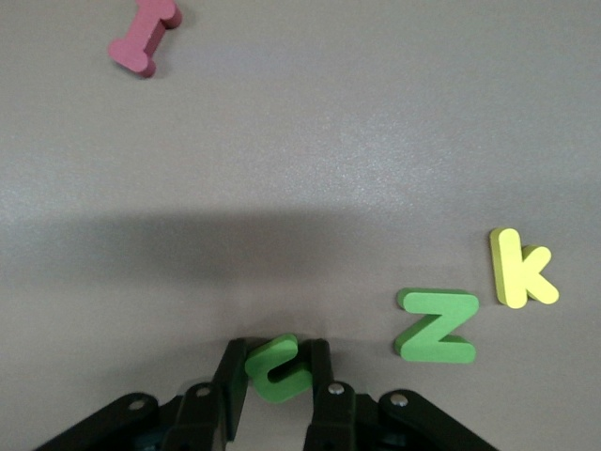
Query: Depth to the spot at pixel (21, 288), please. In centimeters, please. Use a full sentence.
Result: The spot at pixel (21, 288) is at a depth of 15.2 cm.
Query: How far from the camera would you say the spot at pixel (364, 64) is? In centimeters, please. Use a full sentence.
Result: The estimated depth of the spot at pixel (364, 64) from the camera is 15.0 cm.
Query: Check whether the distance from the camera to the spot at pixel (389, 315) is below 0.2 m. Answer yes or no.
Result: yes
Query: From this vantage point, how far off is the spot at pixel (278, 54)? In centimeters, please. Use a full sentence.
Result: From where the picture was taken, the spot at pixel (278, 54) is about 15.0 cm away.
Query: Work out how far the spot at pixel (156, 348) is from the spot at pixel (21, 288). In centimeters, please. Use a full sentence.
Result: The distance separating the spot at pixel (156, 348) and the spot at pixel (21, 288) is roughly 6.2 cm.
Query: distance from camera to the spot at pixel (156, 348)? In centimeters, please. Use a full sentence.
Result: Relative to the camera, the spot at pixel (156, 348) sits at a depth of 15.4 cm.
